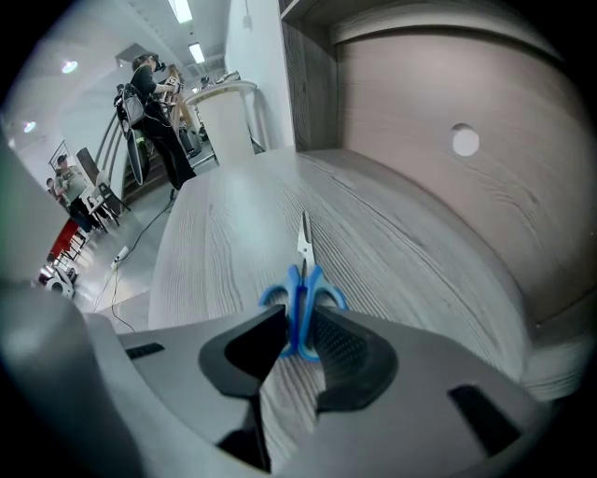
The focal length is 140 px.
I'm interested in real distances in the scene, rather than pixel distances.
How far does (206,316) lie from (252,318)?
0.071 m

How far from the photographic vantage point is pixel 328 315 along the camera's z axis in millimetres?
84

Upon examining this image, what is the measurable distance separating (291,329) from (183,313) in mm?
111

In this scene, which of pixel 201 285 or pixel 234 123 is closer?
pixel 201 285

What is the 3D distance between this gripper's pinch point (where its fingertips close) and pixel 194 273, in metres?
0.118

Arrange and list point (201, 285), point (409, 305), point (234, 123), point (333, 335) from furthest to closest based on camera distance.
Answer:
point (234, 123)
point (201, 285)
point (409, 305)
point (333, 335)

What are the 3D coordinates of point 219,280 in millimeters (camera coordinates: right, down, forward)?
(-81, 44, 131)

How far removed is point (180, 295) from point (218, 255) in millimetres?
63

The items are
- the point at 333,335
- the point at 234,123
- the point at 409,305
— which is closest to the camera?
the point at 333,335

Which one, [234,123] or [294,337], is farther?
[234,123]

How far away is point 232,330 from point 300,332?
58 mm

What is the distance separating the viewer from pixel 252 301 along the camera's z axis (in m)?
0.115

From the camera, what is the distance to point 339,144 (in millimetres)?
342

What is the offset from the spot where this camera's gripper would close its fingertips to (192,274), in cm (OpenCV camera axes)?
(-11.4, -1.0, 3.1)

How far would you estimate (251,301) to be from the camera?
0.378ft

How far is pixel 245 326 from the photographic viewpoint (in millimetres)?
68

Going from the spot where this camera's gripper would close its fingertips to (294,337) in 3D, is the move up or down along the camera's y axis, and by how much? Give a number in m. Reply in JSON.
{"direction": "down", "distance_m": 0.026}

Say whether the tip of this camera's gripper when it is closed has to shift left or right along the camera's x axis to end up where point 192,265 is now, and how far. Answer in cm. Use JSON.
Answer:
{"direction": "left", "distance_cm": 12.1}

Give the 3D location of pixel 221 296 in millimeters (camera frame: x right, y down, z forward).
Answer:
(-73, 56, 120)

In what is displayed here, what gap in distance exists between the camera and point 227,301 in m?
0.117

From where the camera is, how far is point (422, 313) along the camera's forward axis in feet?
0.292

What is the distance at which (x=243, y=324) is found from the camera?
7.0cm

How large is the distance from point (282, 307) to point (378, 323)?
64 mm

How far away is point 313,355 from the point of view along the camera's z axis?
0.095 m

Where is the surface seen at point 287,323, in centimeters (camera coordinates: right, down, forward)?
(-0.8, 6.7, 10.0)

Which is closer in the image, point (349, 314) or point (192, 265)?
point (349, 314)

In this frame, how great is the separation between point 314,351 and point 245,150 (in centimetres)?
105.6
